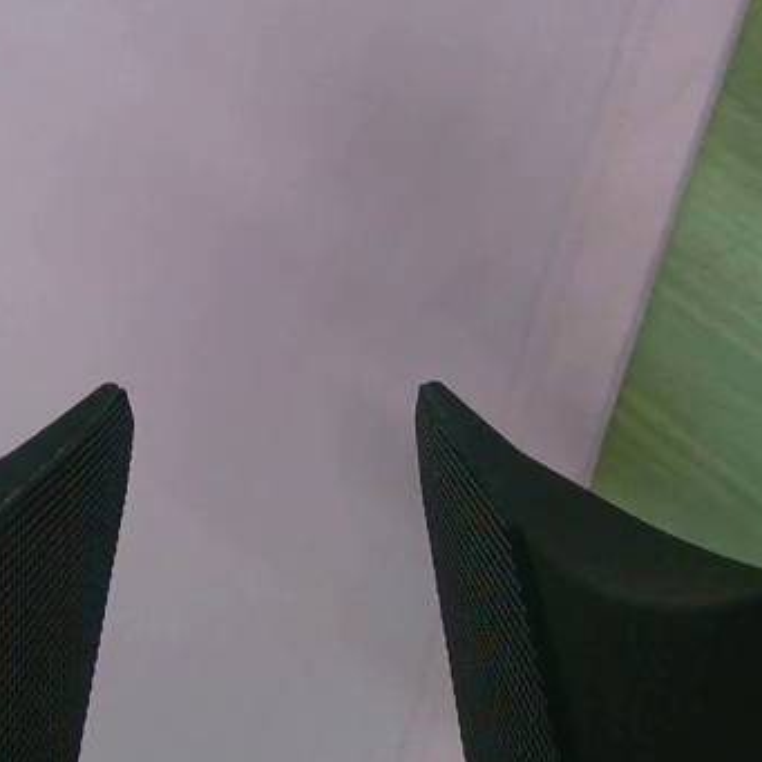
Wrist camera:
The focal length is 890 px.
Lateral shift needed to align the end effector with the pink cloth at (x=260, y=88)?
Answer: Best guess: 0.005 m left.
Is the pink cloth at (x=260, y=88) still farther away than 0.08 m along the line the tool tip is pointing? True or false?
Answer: True.
